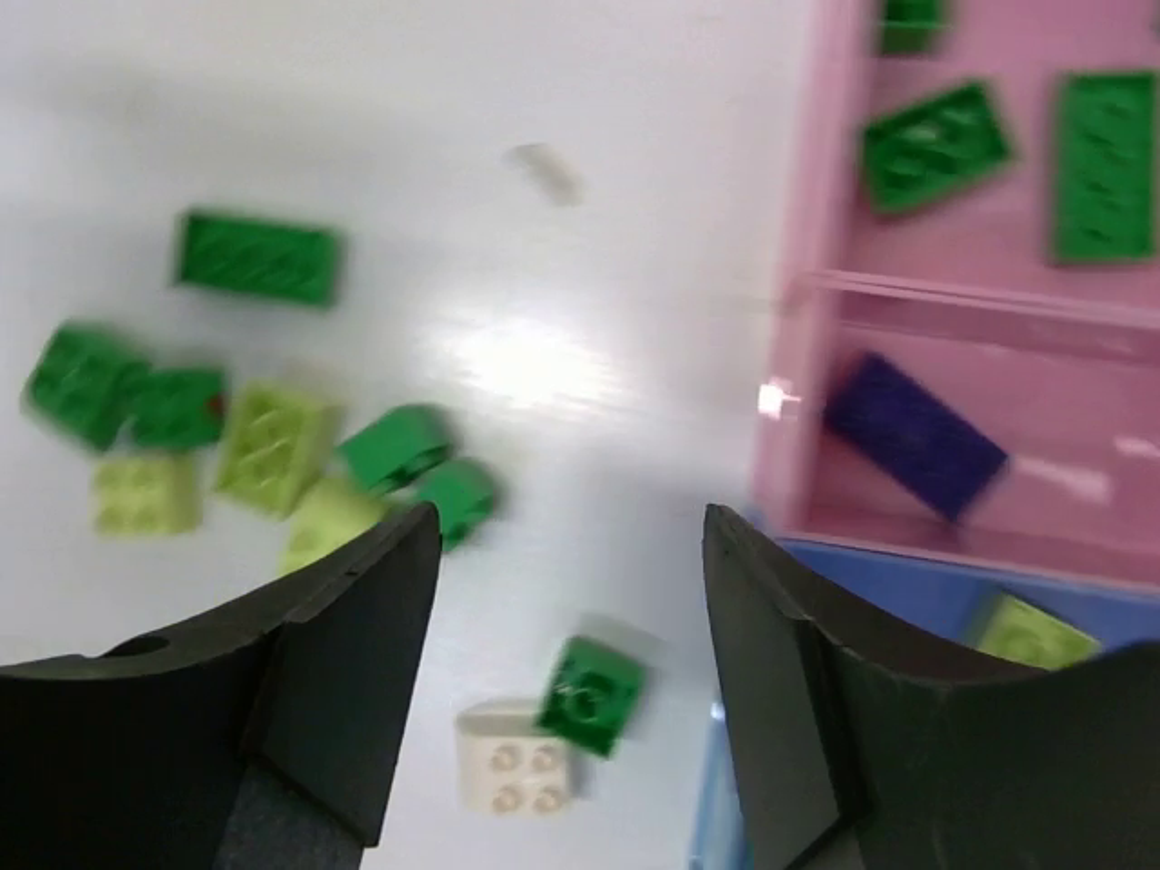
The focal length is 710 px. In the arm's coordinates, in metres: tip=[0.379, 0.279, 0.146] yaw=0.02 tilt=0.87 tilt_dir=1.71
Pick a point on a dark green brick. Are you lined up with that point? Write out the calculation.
Dark green brick: pixel (593, 689)
Where the gripper would land if lowered vertically: (628, 475)
Gap right in the image ≈ -0.012 m
Gap up in the image ≈ -0.078 m
Image right, in the arm's axes = (cos(yaw), sin(yaw)) = (cos(0.02), sin(0.02)) = (1.000, 0.020)
Image up, in the arm's axes = (-sin(yaw), cos(yaw)) = (-0.020, 1.000)
Move = gap right · image right + gap up · image up = -0.012 · (1.000, 0.020) + (-0.078) · (-0.020, 1.000) = (-0.010, -0.078) m
Goal = tip + move = (0.379, 0.279) + (-0.010, -0.078) = (0.369, 0.201) m
Length of the move = √((-0.010)² + (-0.078)²) = 0.079 m
Lined up (within 0.02 m)? 0.079 ≥ 0.02, so no
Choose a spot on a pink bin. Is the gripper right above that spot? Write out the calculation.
Pink bin: pixel (1041, 352)
Where the gripper would land if lowered vertically: (628, 475)
Gap right in the image ≈ 0.151 m
Gap up in the image ≈ 0.047 m
Image right, in the arm's axes = (cos(yaw), sin(yaw)) = (cos(0.02), sin(0.02)) = (1.000, 0.020)
Image up, in the arm's axes = (-sin(yaw), cos(yaw)) = (-0.020, 1.000)
Move = gap right · image right + gap up · image up = 0.151 · (1.000, 0.020) + 0.047 · (-0.020, 1.000) = (0.150, 0.050) m
Goal = tip + move = (0.379, 0.279) + (0.150, 0.050) = (0.529, 0.329) m
Length of the move = √(0.150² + 0.050²) = 0.158 m
Lined up (within 0.02 m)? 0.158 ≥ 0.02, so no
